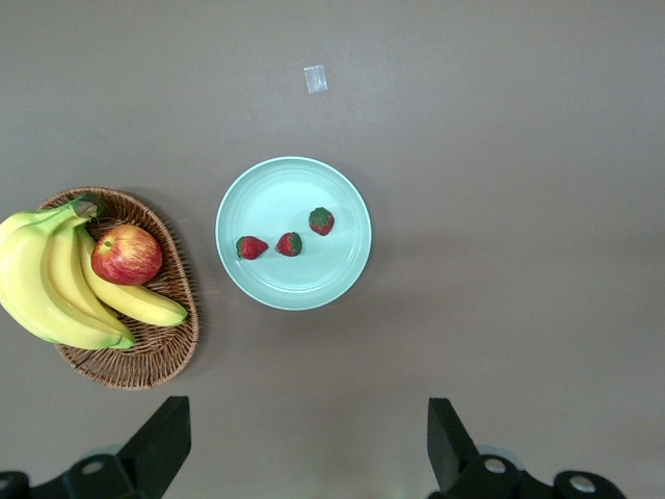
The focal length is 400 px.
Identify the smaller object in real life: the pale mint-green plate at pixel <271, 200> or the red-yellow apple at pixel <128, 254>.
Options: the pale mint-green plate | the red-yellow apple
the red-yellow apple
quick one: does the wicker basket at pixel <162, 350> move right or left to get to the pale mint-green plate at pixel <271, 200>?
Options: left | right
right
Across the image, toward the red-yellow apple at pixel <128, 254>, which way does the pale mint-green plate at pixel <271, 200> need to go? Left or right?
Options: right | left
left
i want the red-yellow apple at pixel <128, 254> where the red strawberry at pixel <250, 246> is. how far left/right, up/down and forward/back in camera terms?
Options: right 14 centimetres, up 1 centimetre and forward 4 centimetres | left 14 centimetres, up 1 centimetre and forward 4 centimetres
right 14 centimetres, up 1 centimetre and forward 4 centimetres
